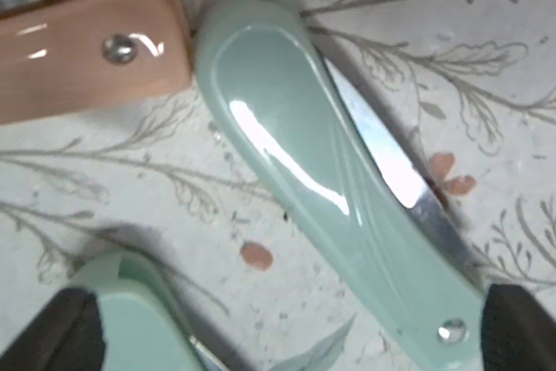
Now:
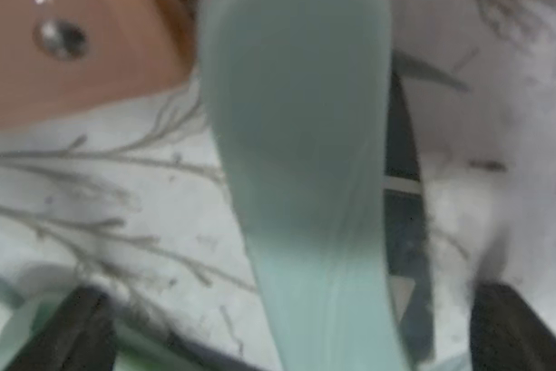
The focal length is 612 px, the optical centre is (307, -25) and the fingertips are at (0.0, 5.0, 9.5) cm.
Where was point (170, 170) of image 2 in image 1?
[139, 169]
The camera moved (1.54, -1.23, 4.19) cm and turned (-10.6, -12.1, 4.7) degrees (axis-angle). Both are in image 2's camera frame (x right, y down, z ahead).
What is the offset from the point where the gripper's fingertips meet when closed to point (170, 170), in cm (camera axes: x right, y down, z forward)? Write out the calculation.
Same point in image 1: (139, 169)
Lens distortion: small
Without the rotation = (139, 169) rotated by (10.6, 12.1, -4.7) degrees = (287, 53)
Disparity in x = 287 - 170 = 117 px
Pixels from centre = 287 - 307 = -20 px
Depth = (focal length · move right - pixels from centre · move ahead) / disparity = (612 · 1.54 - (-20) · 4.19) / 117 = (942.48 - (-83.8)) / 117 = 1026.28 / 117 = 8.8 cm
Right of the camera ≈ -2.0 cm
Down from the camera ≈ 2.6 cm
From the fingertips = (right, down, depth) - fingertips = (-2.0, 2.6, 8.8) - (0.0, 5.0, 9.5) = (-2.0, -2.4, -0.7) cm
If I closed now, would that point be between the fingertips? no
